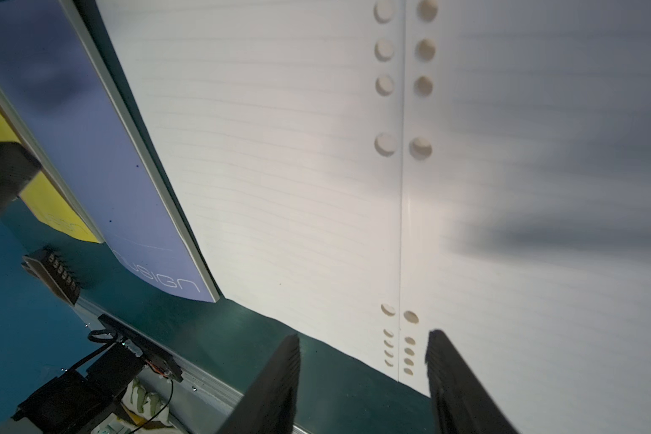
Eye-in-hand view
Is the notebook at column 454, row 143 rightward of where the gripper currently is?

Yes

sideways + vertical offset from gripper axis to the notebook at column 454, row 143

3.1 cm right, 6.2 cm up

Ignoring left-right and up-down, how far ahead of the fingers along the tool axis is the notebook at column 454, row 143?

2.8 cm

